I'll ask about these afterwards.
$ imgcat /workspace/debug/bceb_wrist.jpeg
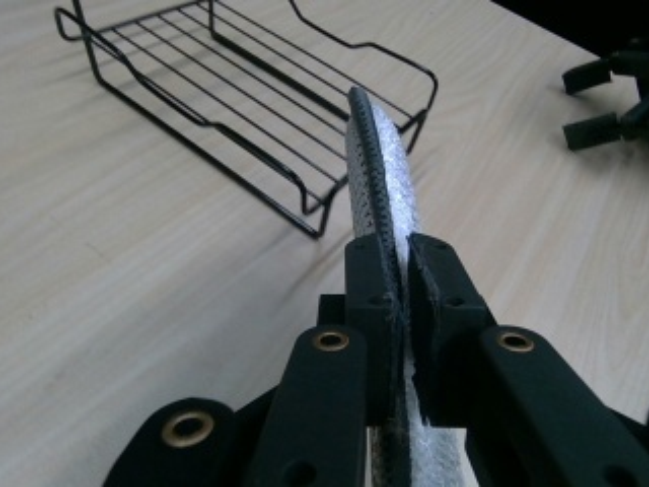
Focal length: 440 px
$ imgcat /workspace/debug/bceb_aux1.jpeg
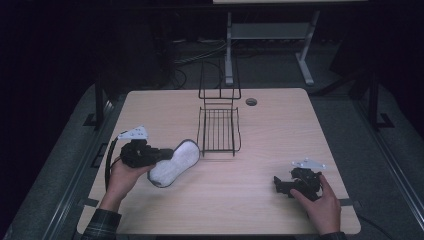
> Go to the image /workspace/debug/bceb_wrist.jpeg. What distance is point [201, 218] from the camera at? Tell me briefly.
Somewhere near 25.9 centimetres.
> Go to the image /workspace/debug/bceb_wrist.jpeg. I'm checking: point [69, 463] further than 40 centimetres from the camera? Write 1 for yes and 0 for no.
0
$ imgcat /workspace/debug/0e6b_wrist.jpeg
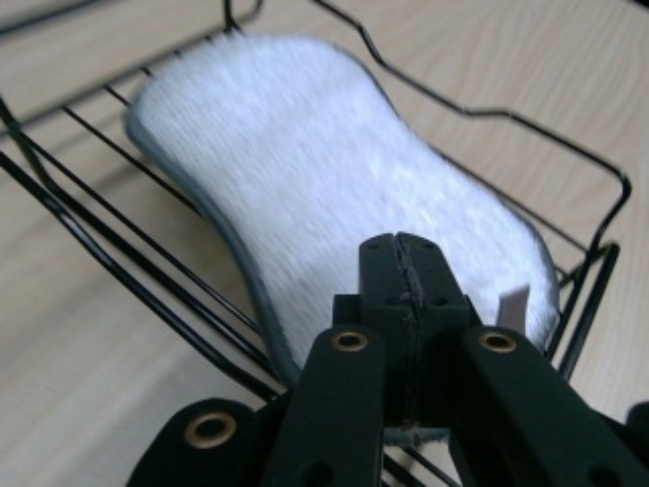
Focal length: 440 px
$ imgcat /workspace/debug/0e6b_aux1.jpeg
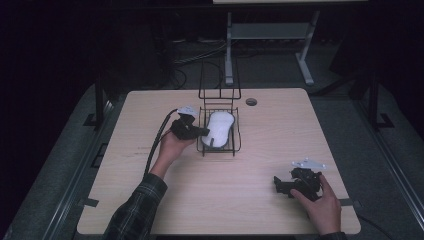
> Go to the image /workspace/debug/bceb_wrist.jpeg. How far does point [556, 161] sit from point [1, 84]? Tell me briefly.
40.7 centimetres
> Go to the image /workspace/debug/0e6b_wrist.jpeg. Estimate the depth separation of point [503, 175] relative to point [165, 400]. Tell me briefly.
by 8.2 centimetres
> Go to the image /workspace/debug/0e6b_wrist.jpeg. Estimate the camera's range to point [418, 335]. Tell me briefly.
It's 7.9 centimetres away.
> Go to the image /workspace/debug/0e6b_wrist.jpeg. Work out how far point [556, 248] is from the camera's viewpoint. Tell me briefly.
Close to 20.8 centimetres.
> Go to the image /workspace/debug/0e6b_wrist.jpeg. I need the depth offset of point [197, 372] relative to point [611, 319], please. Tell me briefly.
Around -3.4 centimetres, I think.
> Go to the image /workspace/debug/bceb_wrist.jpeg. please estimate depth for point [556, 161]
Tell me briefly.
35.6 centimetres or so.
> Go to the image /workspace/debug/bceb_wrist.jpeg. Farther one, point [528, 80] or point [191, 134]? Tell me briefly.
The more distant is point [528, 80].
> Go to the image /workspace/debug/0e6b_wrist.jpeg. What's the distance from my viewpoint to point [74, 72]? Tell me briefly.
That's 23.0 centimetres.
